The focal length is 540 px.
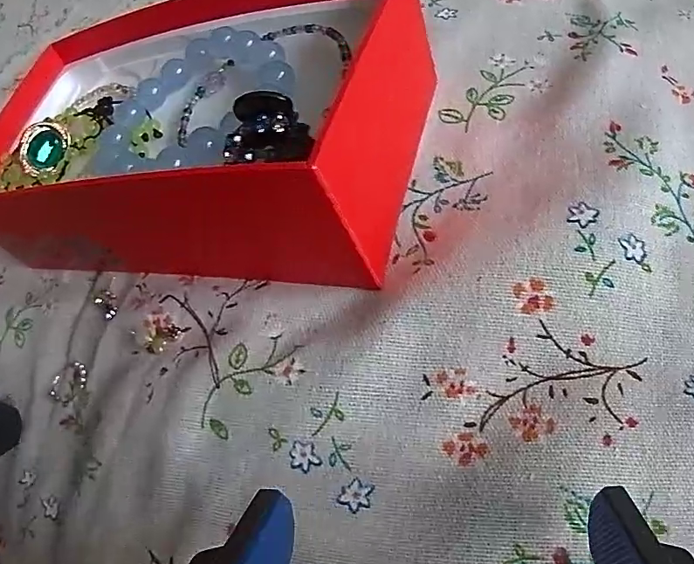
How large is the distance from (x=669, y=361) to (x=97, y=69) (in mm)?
252

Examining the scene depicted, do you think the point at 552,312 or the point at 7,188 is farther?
the point at 7,188

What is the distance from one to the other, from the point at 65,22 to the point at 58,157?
31.6 centimetres

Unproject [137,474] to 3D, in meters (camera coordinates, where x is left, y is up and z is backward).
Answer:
(0.066, -0.055, -0.149)

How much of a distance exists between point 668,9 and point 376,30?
15.9cm

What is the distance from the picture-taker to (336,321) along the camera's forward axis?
0.511ft

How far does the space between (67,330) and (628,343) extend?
0.201 m

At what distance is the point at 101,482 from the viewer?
0.153m

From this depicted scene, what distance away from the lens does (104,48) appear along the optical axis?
212mm

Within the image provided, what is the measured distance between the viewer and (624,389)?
0.126 metres

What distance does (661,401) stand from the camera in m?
0.121

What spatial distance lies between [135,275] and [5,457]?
9.2cm

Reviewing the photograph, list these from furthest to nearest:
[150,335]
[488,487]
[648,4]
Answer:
[648,4]
[150,335]
[488,487]

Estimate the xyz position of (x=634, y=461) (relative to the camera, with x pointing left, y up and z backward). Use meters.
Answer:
(-0.071, -0.044, -0.115)

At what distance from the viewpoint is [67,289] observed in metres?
0.208

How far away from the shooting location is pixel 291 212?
0.130 meters

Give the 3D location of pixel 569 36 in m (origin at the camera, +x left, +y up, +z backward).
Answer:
(-0.088, 0.107, -0.197)

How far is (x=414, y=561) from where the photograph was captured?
11.8 centimetres

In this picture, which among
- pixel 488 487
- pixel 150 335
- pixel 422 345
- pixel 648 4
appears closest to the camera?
pixel 488 487

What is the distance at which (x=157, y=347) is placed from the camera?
17.0cm

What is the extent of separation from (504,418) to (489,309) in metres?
0.030

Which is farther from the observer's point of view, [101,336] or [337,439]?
[101,336]

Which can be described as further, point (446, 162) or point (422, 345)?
point (446, 162)
